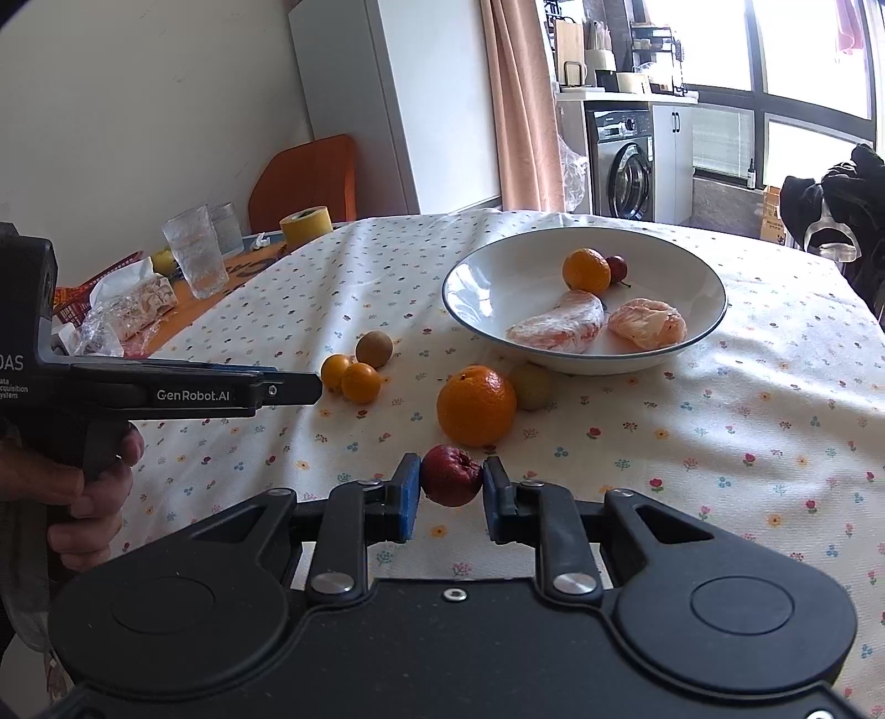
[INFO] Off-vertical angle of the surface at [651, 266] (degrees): 52
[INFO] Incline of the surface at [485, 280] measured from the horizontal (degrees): 42
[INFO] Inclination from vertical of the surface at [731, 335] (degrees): 90
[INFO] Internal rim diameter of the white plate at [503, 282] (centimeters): 20
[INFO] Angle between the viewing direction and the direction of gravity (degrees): 55
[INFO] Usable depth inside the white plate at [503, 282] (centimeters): 3
